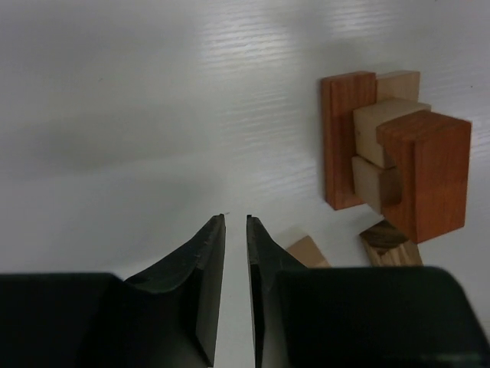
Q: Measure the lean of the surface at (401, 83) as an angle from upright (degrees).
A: 88
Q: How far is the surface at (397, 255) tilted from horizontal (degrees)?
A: 1
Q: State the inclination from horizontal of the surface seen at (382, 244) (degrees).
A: 89
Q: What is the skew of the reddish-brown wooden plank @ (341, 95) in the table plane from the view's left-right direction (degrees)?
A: 82
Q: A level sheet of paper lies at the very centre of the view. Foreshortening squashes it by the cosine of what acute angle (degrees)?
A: 27
